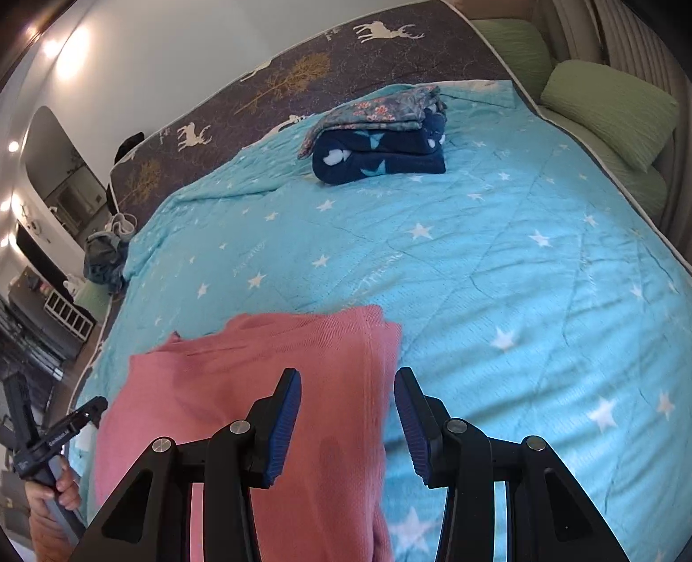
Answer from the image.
1. Of pixel column 497, row 204 and pixel column 348, row 426, which is a longer way from the camera? Use a full sentence.
Of pixel column 497, row 204 and pixel column 348, row 426, the more remote from the camera is pixel column 497, row 204.
2. Which is farther away in this picture, pixel column 284, row 162 or pixel column 414, row 118? Use a full sentence.
In this photo, of pixel column 284, row 162 and pixel column 414, row 118, the more distant one is pixel column 284, row 162.
3. farther from camera: pixel column 255, row 203 than pixel column 503, row 184? (Y/N)
Y
4. I want to know how far pixel column 386, row 136 is from the camera. Use a full sentence.
Looking through the camera, pixel column 386, row 136 is about 12.9 inches away.
